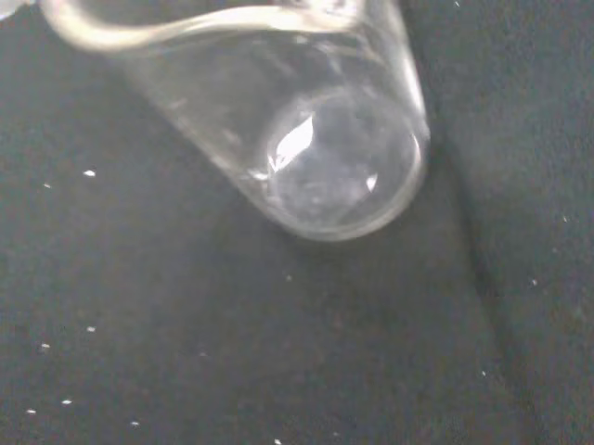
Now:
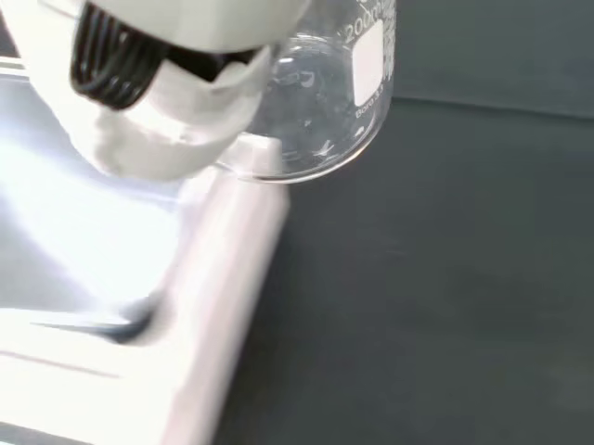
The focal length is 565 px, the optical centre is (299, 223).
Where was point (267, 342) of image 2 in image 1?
out of view
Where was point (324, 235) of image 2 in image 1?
out of view
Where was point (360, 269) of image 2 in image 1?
out of view
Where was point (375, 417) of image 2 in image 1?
out of view
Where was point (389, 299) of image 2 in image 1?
out of view
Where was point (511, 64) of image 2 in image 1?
out of view
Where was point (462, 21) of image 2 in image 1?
out of view
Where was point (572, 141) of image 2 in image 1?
out of view
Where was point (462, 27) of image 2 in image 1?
out of view
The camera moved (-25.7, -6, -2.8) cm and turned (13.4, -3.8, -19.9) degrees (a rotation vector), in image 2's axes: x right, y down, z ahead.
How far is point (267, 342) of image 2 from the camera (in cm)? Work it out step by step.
In image 1: out of view, so can't triangulate
Depth by eye ≈ 27.6 cm
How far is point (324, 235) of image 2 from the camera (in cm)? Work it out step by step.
In image 1: out of view, so can't triangulate
Depth by eye ≈ 32.9 cm
